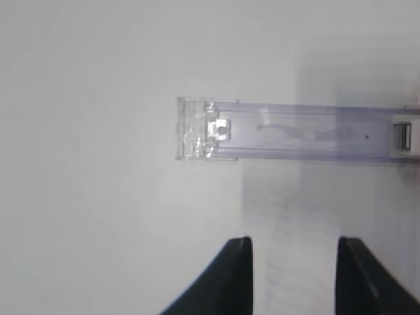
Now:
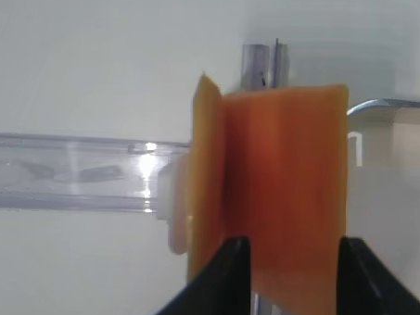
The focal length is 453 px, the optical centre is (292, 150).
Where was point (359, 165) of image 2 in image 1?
out of view
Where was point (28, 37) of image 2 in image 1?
[286, 32]
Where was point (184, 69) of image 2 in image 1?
[400, 51]
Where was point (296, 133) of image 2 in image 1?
out of view
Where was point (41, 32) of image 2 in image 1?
[295, 28]
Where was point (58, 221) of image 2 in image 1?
[306, 171]
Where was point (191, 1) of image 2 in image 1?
out of view
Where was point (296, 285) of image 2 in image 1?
out of view
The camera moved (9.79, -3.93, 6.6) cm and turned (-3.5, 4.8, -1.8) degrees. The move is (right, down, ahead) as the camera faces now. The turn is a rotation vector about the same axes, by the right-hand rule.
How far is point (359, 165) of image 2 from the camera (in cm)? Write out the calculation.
In image 1: out of view, so can't triangulate
Depth ~ 23.5 cm
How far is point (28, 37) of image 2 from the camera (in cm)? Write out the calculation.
In image 1: (286, 32)
Lens distortion: small
With the camera's turn undone = (286, 32) rotated by (3.5, -4.8, 1.8) degrees = (252, 1)
Parallax in x = 252 - 28 = 224 px
Pixels from centre = 252 - 292 = -40 px
Depth = (focal length * move right - pixels from centre * move ahead) / parallax = (453 * 9.79 - (-40) * 6.6) / 224 = (4434.87 - (-264)) / 224 = 4698.87 / 224 = 21.0 cm
